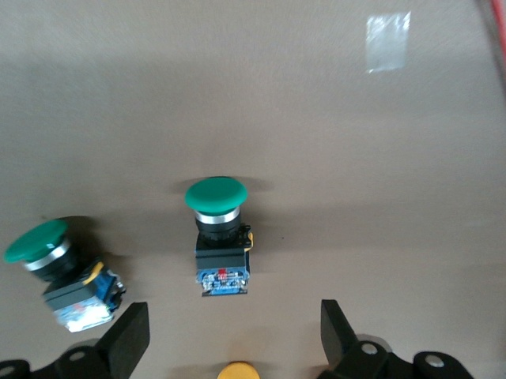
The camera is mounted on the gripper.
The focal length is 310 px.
Relative to the claw's center line in the wrist camera, how far up or down is the green cap at <37, 242>, in cm? Tell me briefly. -> Around 2.7cm up, I think.
how far is the green cap at <37, 242> in front of gripper along the direction its pointing
(Unit: cm) Tell me briefly. -> Roughly 3.3cm ahead of the tips.
is the green cap at <37, 242> more right than the gripper fingers
Reply YES or NO. -> NO
